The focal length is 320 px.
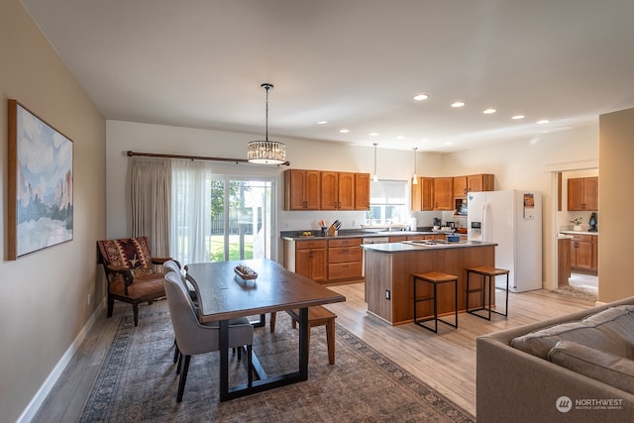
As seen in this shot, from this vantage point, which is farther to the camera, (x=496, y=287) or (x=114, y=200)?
(x=496, y=287)

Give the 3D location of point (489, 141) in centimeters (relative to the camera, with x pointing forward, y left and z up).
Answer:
(622, -333, 136)

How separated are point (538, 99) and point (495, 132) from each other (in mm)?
1752

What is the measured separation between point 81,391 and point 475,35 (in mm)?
4016

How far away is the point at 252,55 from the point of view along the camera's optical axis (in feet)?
9.02

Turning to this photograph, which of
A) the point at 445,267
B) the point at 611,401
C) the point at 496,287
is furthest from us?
the point at 496,287

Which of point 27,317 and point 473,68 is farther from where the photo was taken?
point 473,68

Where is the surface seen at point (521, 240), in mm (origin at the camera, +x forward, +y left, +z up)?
(5523, -3500, -492)

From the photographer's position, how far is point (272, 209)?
6000 millimetres

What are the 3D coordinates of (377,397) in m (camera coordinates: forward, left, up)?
(2.38, -0.45, -1.37)

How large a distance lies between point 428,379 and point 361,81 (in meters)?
2.82

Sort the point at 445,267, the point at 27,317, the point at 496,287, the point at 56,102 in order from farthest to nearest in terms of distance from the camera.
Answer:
1. the point at 496,287
2. the point at 445,267
3. the point at 56,102
4. the point at 27,317

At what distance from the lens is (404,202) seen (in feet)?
24.5

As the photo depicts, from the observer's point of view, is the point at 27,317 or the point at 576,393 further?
the point at 27,317

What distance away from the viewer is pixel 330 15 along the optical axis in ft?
7.08

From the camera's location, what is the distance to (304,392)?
2.45 metres

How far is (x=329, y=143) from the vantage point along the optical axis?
6445 mm

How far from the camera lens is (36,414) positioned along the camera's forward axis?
7.24 ft

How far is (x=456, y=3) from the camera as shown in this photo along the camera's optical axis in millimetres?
2020

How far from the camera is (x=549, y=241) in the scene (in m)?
5.68

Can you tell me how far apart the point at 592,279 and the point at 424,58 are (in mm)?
6382

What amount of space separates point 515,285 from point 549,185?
1.85 metres

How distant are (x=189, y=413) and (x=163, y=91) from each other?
10.4 ft
